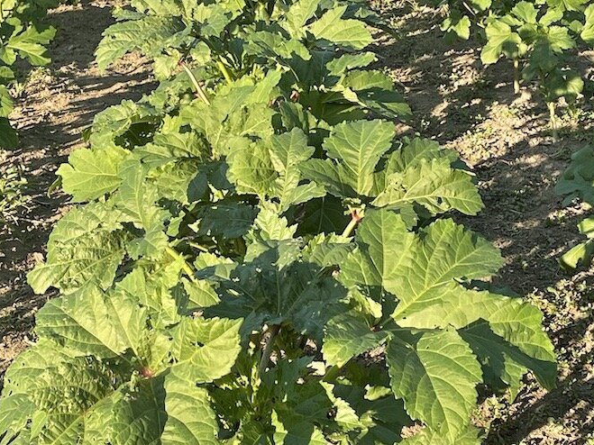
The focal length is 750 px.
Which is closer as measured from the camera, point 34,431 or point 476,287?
point 34,431

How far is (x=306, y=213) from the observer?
7.30 ft

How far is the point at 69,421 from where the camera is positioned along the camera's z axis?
1.38 m

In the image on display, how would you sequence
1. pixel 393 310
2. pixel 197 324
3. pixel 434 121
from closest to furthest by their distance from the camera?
pixel 197 324, pixel 393 310, pixel 434 121

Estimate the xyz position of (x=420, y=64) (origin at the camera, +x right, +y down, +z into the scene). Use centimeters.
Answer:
(112, -143, 682)

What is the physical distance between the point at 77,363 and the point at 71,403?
77 millimetres

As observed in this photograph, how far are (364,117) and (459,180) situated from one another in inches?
36.1

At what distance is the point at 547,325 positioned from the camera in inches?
155

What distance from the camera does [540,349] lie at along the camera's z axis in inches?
60.0

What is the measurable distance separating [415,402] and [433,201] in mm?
657

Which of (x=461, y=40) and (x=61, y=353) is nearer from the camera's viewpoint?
(x=61, y=353)

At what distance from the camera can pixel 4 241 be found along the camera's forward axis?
484 centimetres

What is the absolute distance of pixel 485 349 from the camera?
1.49 meters

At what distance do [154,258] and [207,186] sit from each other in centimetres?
34

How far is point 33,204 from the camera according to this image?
17.1ft

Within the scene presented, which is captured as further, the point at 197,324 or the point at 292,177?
the point at 292,177

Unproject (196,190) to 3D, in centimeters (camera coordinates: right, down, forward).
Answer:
(-27, -9, 205)

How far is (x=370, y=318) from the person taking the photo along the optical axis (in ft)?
5.13

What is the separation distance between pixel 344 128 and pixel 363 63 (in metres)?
0.47

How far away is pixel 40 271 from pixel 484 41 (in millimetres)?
5273

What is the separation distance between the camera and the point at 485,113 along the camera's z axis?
594 cm

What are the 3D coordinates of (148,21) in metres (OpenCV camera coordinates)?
(-0.49, -0.66, 2.49)

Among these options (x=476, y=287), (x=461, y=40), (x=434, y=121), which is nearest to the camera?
(x=476, y=287)
